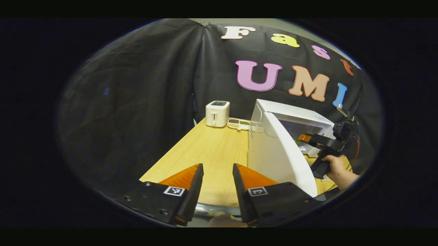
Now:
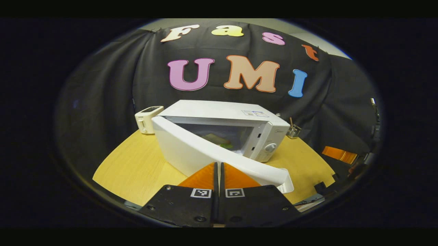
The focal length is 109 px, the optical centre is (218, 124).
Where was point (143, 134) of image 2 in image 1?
[209, 126]
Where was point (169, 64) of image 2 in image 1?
[237, 63]
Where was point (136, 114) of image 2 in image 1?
[207, 106]
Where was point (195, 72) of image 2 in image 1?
[263, 75]
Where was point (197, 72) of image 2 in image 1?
[266, 75]
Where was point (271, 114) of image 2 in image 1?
[328, 120]
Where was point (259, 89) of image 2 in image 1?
[314, 97]
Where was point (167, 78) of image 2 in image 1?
[234, 75]
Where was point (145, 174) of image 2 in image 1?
[230, 167]
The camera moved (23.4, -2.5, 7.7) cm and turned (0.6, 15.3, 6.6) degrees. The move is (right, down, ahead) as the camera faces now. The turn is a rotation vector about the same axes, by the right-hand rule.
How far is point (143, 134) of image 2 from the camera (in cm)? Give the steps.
In image 1: (209, 126)
Lens distortion: too large to triangulate
Depth ≈ 54.5 cm
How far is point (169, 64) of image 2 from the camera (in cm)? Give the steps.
In image 1: (237, 63)
Lens distortion: too large to triangulate
Depth ≈ 56.9 cm
